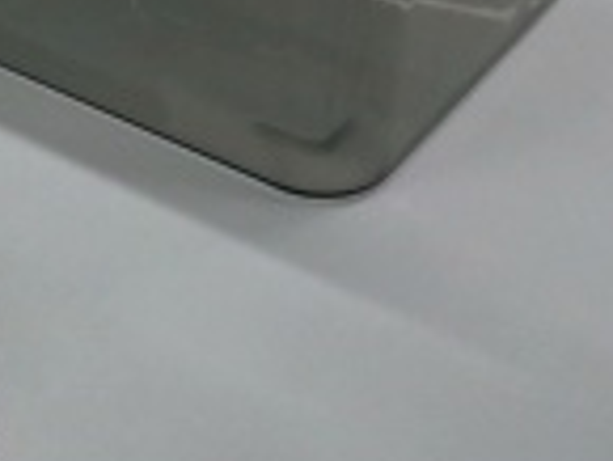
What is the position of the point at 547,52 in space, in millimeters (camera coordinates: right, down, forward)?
(77, -57, 292)

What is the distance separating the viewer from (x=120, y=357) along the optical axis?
192 millimetres

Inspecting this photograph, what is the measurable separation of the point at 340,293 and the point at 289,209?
0.031 metres

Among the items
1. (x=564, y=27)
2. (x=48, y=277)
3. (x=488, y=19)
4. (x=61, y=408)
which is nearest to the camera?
(x=61, y=408)

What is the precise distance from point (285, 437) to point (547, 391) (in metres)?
0.055

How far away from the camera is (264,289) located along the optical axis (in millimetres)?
208

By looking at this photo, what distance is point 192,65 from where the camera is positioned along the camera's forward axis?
0.730ft

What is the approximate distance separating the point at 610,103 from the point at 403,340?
118mm

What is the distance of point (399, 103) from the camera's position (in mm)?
225

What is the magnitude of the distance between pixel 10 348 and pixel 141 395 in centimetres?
3.1

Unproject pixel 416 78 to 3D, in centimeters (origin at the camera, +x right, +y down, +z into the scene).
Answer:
(2.7, -3.8, 22.6)

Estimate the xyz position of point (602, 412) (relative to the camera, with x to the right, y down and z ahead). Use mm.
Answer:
(60, 37, 186)

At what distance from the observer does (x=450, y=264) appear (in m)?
0.217

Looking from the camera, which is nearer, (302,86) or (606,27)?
(302,86)

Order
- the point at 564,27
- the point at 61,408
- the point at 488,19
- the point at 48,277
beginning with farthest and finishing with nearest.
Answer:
the point at 564,27, the point at 488,19, the point at 48,277, the point at 61,408

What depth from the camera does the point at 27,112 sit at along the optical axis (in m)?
0.256

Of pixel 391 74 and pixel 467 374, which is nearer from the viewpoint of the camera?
pixel 467 374

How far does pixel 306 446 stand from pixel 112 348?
0.154 ft

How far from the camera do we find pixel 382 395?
0.188 metres

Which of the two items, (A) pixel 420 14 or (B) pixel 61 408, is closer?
(B) pixel 61 408

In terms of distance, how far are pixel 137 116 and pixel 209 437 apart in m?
0.101

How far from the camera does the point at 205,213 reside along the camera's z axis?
22.7 cm

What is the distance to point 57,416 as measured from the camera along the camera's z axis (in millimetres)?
181
